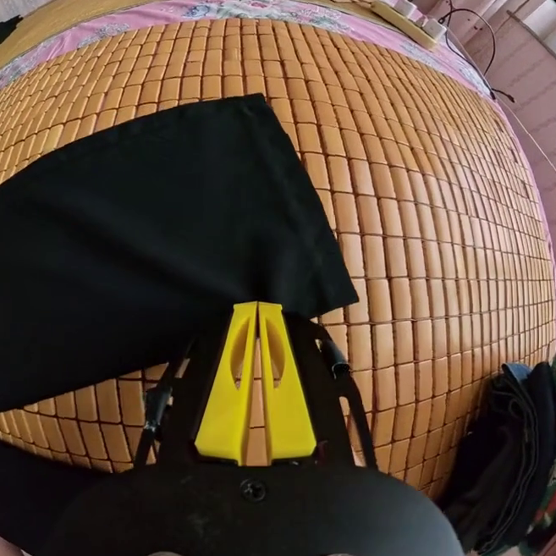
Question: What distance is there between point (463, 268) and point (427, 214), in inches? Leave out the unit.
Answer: 2.9

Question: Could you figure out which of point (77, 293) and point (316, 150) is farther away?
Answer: point (316, 150)

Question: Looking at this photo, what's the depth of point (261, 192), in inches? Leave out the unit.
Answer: 7.5

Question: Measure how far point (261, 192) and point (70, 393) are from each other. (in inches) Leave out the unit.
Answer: 9.3

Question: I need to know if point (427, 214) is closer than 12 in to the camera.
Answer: Yes

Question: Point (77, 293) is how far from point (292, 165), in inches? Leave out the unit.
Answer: 8.4

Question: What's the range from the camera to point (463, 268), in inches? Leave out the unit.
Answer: 8.7

